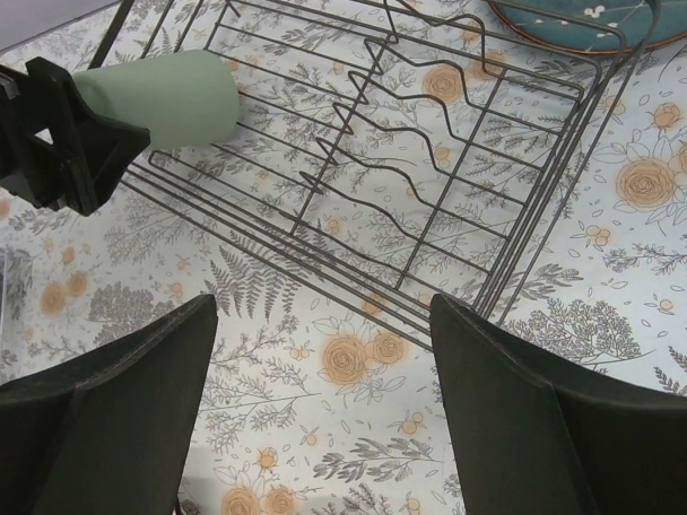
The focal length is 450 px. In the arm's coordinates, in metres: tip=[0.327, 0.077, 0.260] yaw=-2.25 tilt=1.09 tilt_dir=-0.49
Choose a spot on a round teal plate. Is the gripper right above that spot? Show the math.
Round teal plate: pixel (627, 12)
Where the gripper would land: (414, 321)
Offset right in the picture ≈ 0.169 m
Offset up in the picture ≈ 0.241 m
Picture right, in the arm's axes = (cos(yaw), sin(yaw)) = (cos(-2.25), sin(-2.25)) = (-0.628, -0.778)
Picture up, in the arm's axes = (-sin(yaw), cos(yaw)) = (0.778, -0.628)
Move = offset right × picture right + offset up × picture up = 0.169 × (-0.628, -0.778) + 0.241 × (0.778, -0.628) = (0.081, -0.283) m
Goal = tip + move = (0.327, 0.077) + (0.081, -0.283) = (0.408, -0.206) m
Length of the move = √(0.081² + (-0.283)²) = 0.294 m
Lined up (within 0.02 m)? 0.294 ≥ 0.02, so no
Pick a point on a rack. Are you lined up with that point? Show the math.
Rack: pixel (442, 175)
Where the gripper would land: (414, 321)
Offset right in the picture ≈ 0.020 m
Offset up in the picture ≈ 0.128 m
Picture right, in the arm's axes = (cos(yaw), sin(yaw)) = (cos(-2.25), sin(-2.25)) = (-0.628, -0.778)
Picture up, in the arm's axes = (-sin(yaw), cos(yaw)) = (0.778, -0.628)
Move = offset right × picture right + offset up × picture up = 0.020 × (-0.628, -0.778) + 0.128 × (0.778, -0.628) = (0.087, -0.096) m
Goal = tip + move = (0.327, 0.077) + (0.087, -0.096) = (0.414, -0.019) m
Length of the move = √(0.087² + (-0.096)²) = 0.130 m
Lined up (within 0.02 m)? 0.130 ≥ 0.02, so no
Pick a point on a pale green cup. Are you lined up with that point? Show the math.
Pale green cup: pixel (181, 96)
Where the gripper would land: (414, 321)
Offset right in the picture ≈ -0.176 m
Offset up in the picture ≈ 0.181 m
Picture right, in the arm's axes = (cos(yaw), sin(yaw)) = (cos(-2.25), sin(-2.25)) = (-0.628, -0.778)
Picture up, in the arm's axes = (-sin(yaw), cos(yaw)) = (0.778, -0.628)
Move = offset right × picture right + offset up × picture up = -0.176 × (-0.628, -0.778) + 0.181 × (0.778, -0.628) = (0.251, 0.023) m
Goal = tip + move = (0.327, 0.077) + (0.251, 0.023) = (0.578, 0.100) m
Length of the move = √(0.251² + 0.023²) = 0.252 m
Lined up (within 0.02 m)? 0.252 ≥ 0.02, so no
